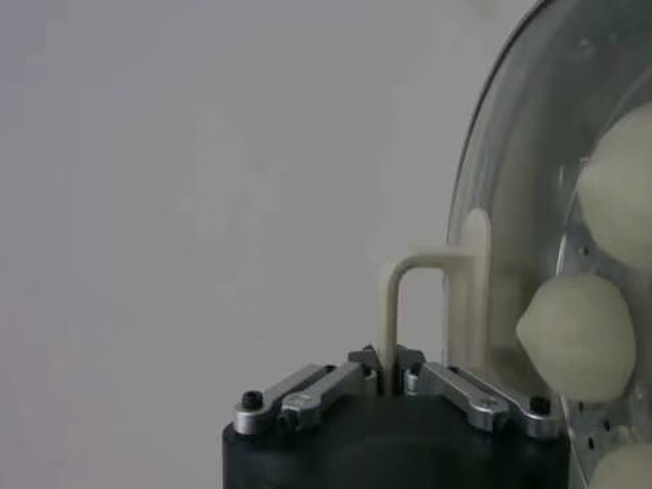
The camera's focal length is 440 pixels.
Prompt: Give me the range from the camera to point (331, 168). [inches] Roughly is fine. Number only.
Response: 20

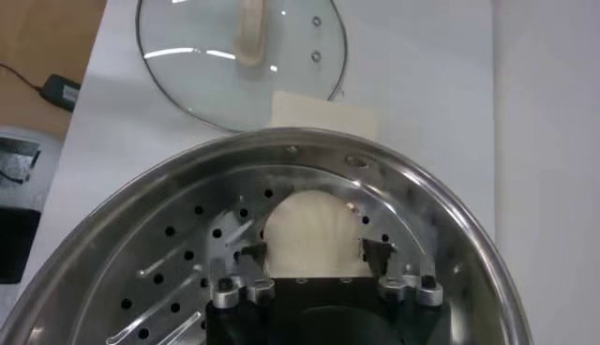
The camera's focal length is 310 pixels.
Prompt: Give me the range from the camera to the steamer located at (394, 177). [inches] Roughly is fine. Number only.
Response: 8

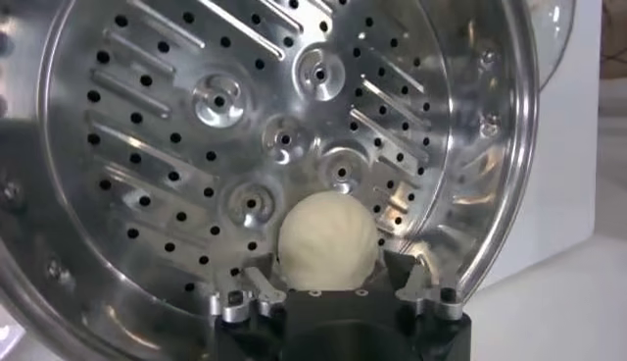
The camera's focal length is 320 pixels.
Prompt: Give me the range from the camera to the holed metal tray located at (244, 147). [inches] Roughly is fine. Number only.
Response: 9

